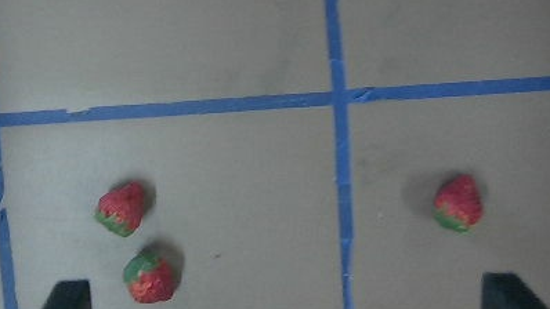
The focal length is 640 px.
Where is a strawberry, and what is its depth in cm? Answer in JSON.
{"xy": [458, 206], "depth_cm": 42.2}
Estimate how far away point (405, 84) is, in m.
0.442
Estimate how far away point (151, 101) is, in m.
0.446
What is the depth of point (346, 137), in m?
0.446
